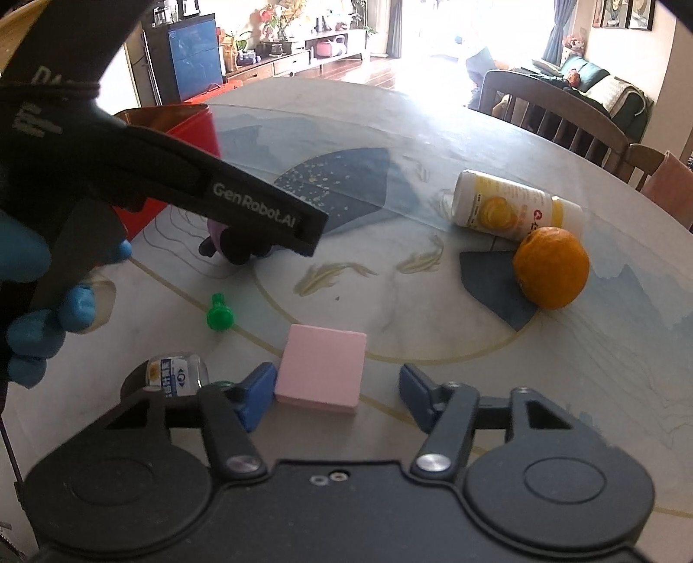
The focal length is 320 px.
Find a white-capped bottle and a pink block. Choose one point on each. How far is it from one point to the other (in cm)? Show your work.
White-capped bottle: at (489, 204), depth ≈ 20.4 cm
Pink block: at (321, 370), depth ≈ 15.6 cm
Difference in the image plane ≈ 15.3 cm
Depth difference = 20.4 - 15.6 = 4.8 cm
Distance = √(difference in the image plane² + depth difference²) = √(15.3² + 4.8²) = 16.0 cm
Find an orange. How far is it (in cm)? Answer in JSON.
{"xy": [549, 263], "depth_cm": 16.5}
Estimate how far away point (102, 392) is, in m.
0.152
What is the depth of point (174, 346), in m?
0.174
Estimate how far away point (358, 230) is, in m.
0.234
